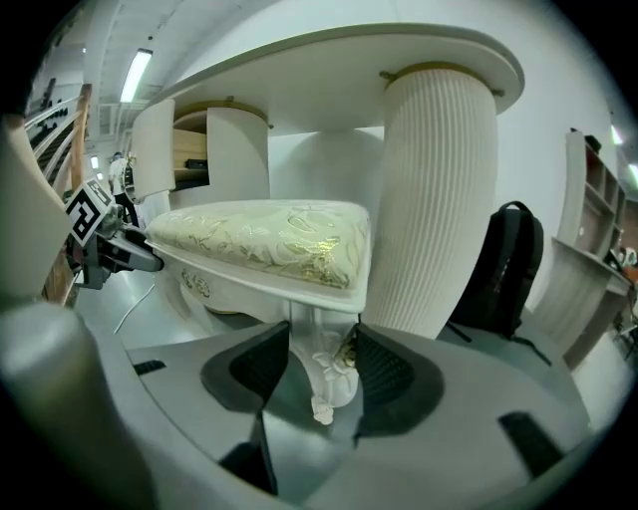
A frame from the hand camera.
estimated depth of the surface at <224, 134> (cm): 31.1
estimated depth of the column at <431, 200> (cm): 23.0
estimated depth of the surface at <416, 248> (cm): 27.4
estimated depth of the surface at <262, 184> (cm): 48.0
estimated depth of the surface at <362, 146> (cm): 57.2
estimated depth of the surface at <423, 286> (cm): 28.3
